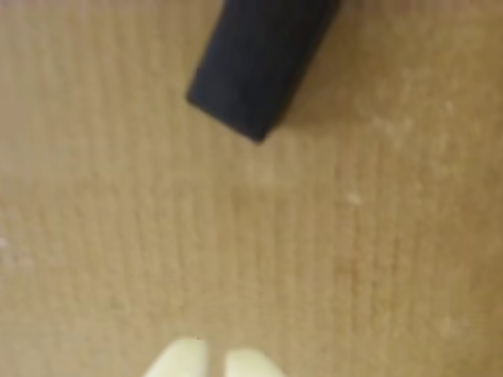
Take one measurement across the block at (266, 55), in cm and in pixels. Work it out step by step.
Physical size ≈ 1.5 cm
Endpoints: (215, 28), (303, 74)
Apparent size = √((303 - 215)² + (74 - 28)²) = 99 px
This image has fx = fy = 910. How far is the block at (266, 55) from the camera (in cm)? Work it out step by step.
Depth = focal length × physical size / apparent size = 910 × 1.5 / 99 = 13.8 cm
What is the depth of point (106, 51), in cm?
15.8
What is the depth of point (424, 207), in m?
0.17
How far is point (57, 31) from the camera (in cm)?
15.7
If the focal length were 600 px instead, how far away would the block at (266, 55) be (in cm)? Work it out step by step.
Depth = focal length × physical size / apparent size = 600 × 1.5 / 99 = 9.1 cm
